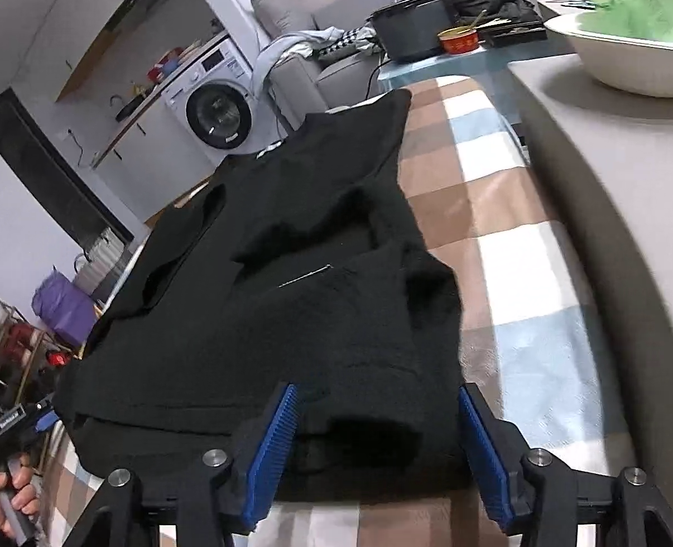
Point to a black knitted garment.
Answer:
(304, 268)

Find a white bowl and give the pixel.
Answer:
[645,61]

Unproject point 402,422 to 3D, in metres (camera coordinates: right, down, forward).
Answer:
(0.024, 0.056, 0.119)

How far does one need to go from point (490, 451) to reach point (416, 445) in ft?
0.178

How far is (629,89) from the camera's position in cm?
13.5

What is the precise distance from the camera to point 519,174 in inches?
8.61

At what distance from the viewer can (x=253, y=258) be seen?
29.1 cm

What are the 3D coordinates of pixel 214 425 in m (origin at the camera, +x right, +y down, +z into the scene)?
(-0.074, 0.087, 0.179)

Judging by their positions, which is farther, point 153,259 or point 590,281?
point 153,259

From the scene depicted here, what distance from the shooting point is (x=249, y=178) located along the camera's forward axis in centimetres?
47.2

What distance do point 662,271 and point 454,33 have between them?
3.513 ft

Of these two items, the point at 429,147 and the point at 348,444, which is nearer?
the point at 348,444

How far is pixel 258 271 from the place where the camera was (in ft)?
0.941

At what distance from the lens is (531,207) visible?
0.192m

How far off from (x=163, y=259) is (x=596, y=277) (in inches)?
19.18

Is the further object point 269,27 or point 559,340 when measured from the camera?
point 269,27

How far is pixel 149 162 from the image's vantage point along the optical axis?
2.464m

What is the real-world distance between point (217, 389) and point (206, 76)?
2251 millimetres

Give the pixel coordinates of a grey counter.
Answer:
[667,234]

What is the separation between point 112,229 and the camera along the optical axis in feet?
9.180
